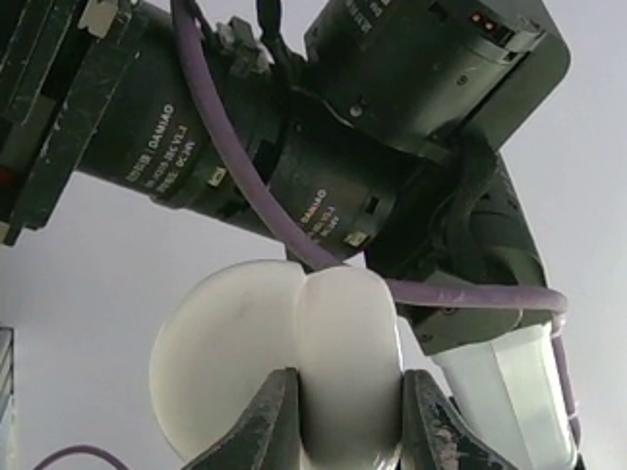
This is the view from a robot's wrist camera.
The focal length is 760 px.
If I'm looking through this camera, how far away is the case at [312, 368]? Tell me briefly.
Approximately 5.5 inches.
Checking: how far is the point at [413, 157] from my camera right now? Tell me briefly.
Roughly 10.2 inches.
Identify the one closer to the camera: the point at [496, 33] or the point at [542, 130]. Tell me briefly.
The point at [496, 33], it seems.
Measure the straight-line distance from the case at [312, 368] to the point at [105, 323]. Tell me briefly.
Roughly 28.2 inches.
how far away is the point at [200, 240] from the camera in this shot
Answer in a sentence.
It's about 31.4 inches away.
